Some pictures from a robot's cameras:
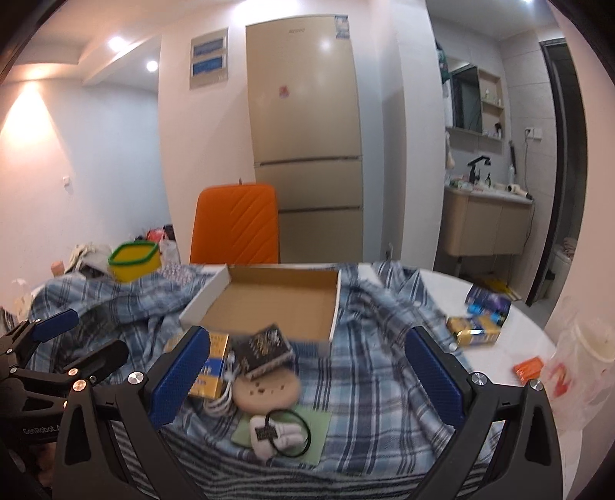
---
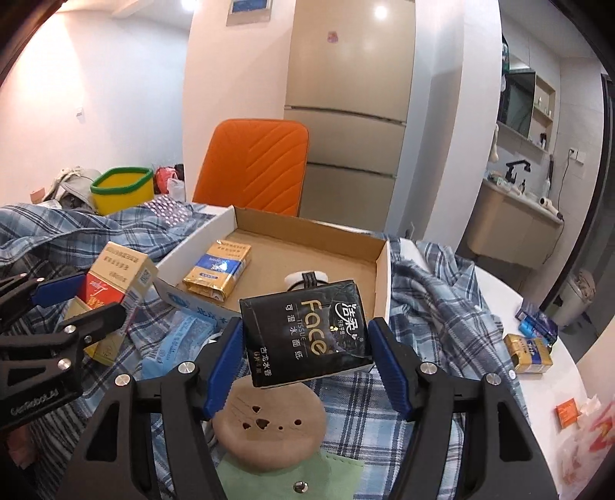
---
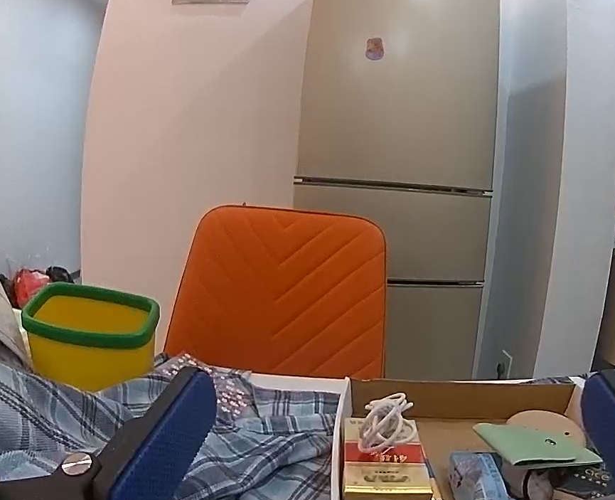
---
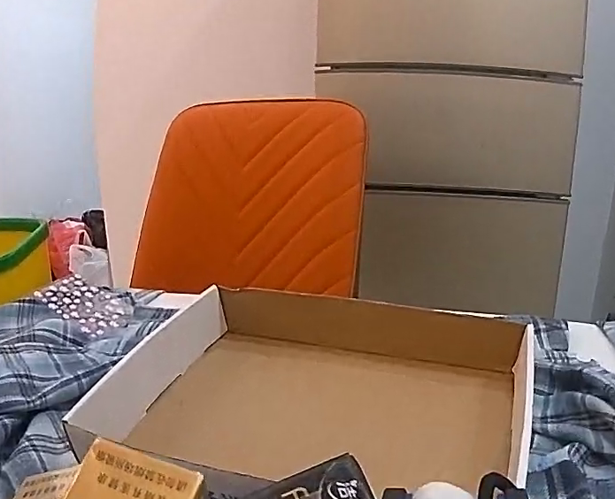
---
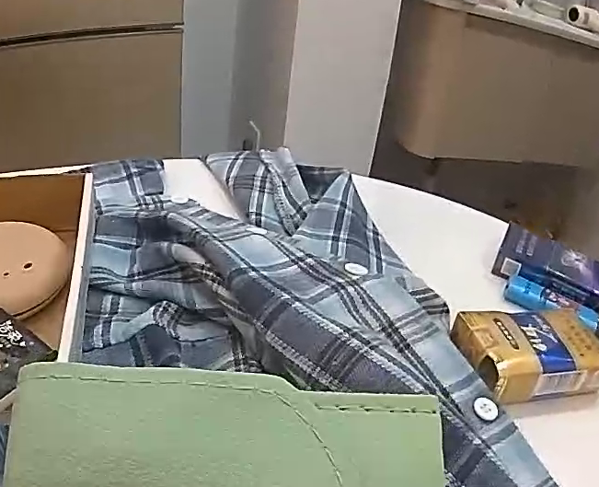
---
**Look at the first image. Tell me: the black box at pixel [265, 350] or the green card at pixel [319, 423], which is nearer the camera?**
green card

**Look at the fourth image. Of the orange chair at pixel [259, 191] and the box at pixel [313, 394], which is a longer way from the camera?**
orange chair

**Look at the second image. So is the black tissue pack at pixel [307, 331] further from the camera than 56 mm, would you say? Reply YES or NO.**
YES

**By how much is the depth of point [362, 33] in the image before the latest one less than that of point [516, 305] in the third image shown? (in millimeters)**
366

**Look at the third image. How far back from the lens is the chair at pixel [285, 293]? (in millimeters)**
700

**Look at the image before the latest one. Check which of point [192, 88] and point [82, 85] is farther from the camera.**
point [82, 85]

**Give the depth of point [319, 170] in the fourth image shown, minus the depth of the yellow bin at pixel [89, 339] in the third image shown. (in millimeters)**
322

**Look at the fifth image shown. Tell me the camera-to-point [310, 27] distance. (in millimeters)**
1128

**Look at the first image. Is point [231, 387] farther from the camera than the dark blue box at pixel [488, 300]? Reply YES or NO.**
NO

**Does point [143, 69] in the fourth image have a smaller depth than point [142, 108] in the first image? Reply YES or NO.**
YES

